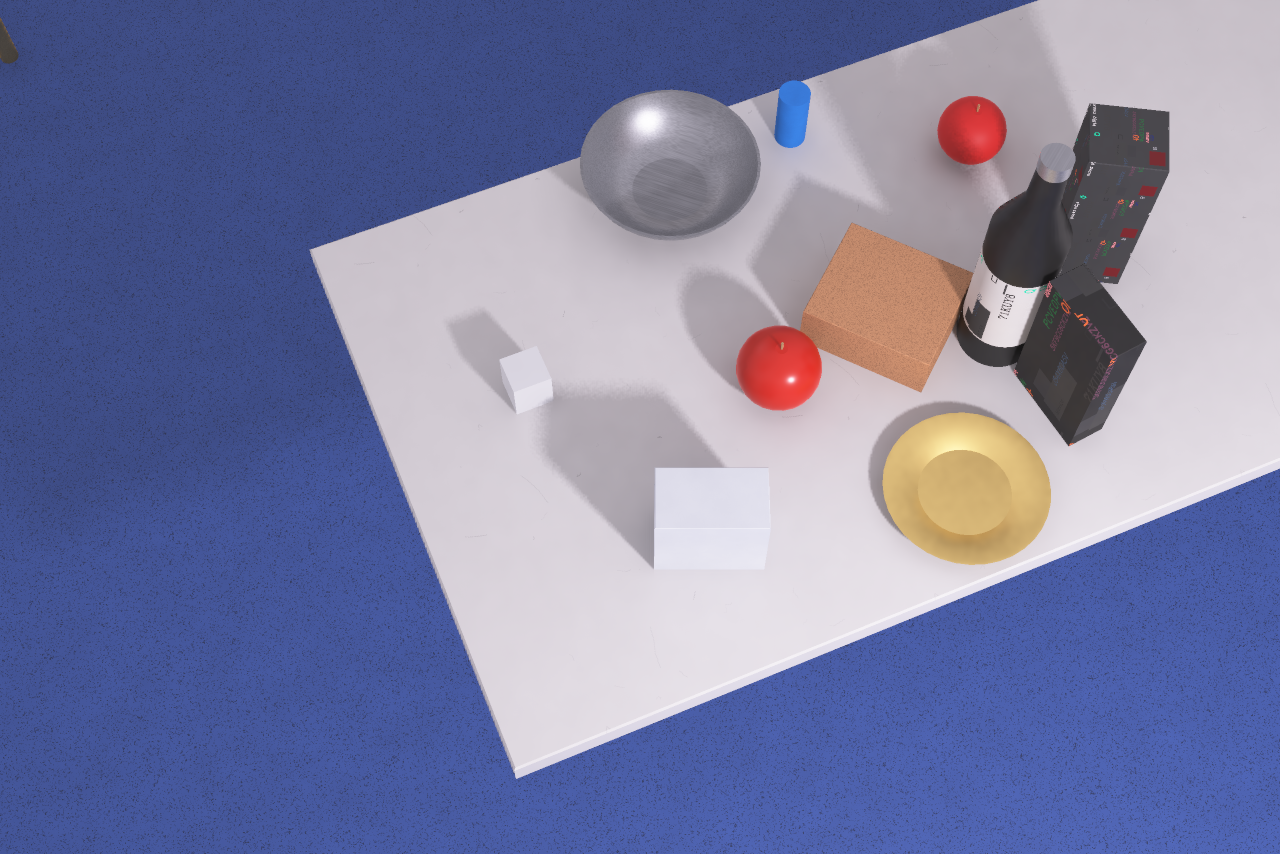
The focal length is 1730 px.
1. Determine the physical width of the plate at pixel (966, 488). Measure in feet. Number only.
0.5
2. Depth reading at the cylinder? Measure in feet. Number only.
5.9
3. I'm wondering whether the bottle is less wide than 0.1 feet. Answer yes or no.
No
